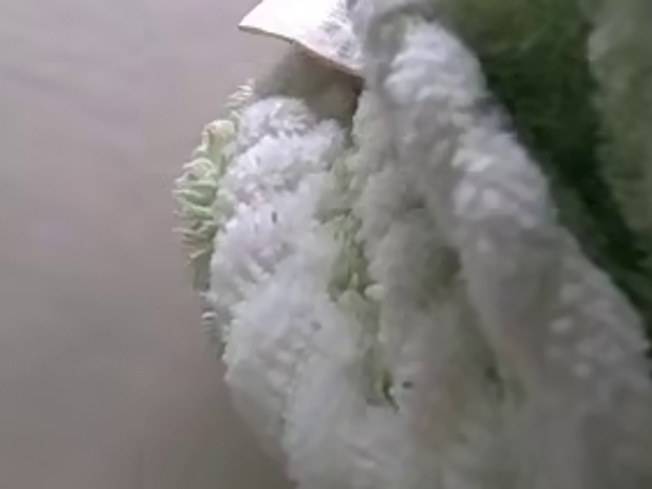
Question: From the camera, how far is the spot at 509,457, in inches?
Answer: 2.2in

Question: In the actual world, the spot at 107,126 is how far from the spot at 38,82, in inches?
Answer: 0.6in

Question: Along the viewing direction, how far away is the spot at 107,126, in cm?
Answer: 15.6cm

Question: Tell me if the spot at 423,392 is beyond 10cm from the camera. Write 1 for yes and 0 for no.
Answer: 0

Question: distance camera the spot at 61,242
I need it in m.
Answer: 0.142m

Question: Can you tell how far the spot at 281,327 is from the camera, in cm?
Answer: 7.1cm

